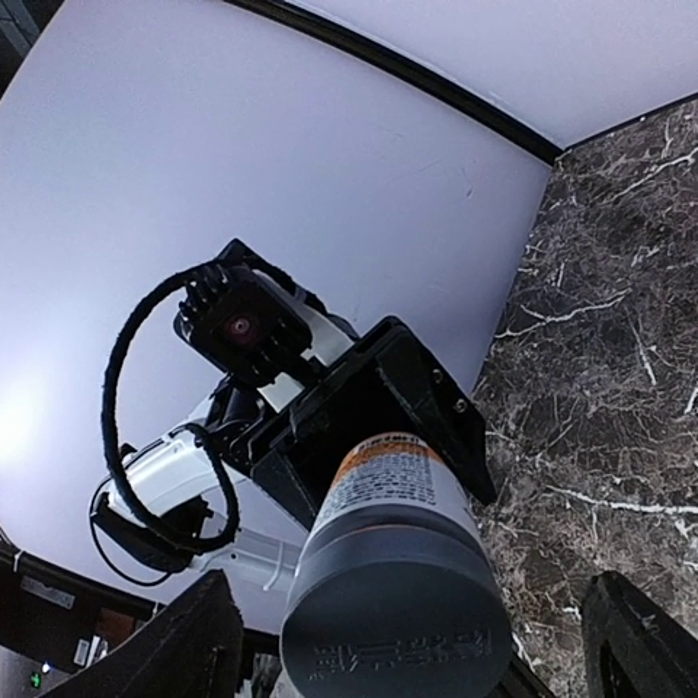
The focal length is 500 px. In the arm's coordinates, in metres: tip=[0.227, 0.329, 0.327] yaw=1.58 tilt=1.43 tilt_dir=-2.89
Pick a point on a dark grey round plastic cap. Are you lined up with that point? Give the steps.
Dark grey round plastic cap: at (394, 610)
Where the gripper would land if lowered straight down: (414, 603)
Error right in the image ≈ -0.002 m
Error up in the image ≈ -0.002 m
Image right, in the arm's axes = (cos(yaw), sin(yaw)) = (cos(1.58), sin(1.58)) = (-0.009, 1.000)
Image up, in the arm's axes = (-sin(yaw), cos(yaw)) = (-1.000, -0.009)
Move = error right × image right + error up × image up = -0.002 × (-0.009, 1.000) + (-0.002) × (-1.000, -0.009) = (0.002, -0.002) m
Goal = tip + move = (0.227, 0.329) + (0.002, -0.002) = (0.229, 0.327) m
Distance to move = √(0.002² + (-0.002)²) = 0.003 m
Lined up (within 0.02 m)? 0.003 < 0.02, so yes
